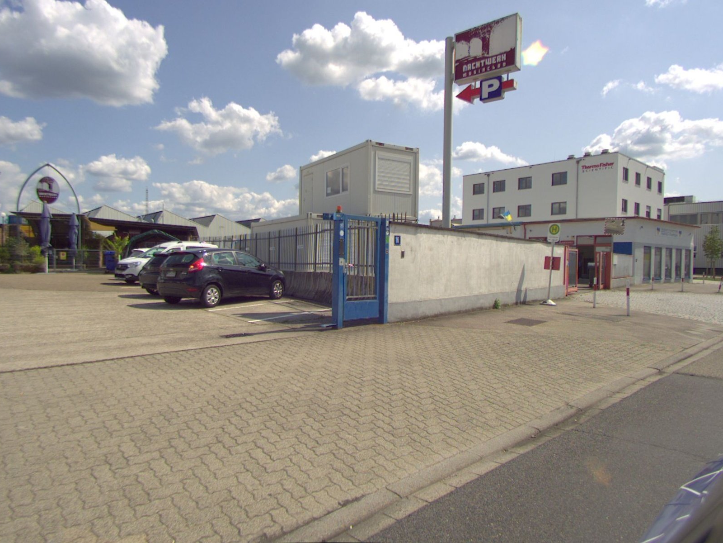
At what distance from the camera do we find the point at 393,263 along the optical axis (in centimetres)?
915

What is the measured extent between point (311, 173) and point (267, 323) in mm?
12995

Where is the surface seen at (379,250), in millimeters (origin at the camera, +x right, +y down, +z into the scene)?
(349, -391, 8908)

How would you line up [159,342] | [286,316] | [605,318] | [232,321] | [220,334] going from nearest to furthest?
1. [159,342]
2. [220,334]
3. [232,321]
4. [286,316]
5. [605,318]

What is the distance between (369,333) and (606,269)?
71.8 feet

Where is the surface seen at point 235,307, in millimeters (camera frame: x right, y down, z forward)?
(-3195, 872, 11205)

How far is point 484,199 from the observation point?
65121 millimetres

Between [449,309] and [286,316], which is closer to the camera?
[286,316]

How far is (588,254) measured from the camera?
1625 inches

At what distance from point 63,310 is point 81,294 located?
4.14 metres

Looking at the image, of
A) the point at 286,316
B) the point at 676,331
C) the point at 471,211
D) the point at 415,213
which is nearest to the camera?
the point at 286,316

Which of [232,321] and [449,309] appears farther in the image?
[449,309]

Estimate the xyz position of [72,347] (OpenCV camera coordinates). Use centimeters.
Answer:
(-402, 103, 605)

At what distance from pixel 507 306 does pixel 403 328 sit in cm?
594

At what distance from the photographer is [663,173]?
6249 centimetres

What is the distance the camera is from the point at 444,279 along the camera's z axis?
1061 cm

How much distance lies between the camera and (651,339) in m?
9.31

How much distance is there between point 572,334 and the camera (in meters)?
9.25

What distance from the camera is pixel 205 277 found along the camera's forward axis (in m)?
10.8

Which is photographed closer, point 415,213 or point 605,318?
point 605,318

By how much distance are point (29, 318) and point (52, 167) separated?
99.7 ft

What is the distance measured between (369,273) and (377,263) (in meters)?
0.27

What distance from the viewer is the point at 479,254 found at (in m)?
12.1
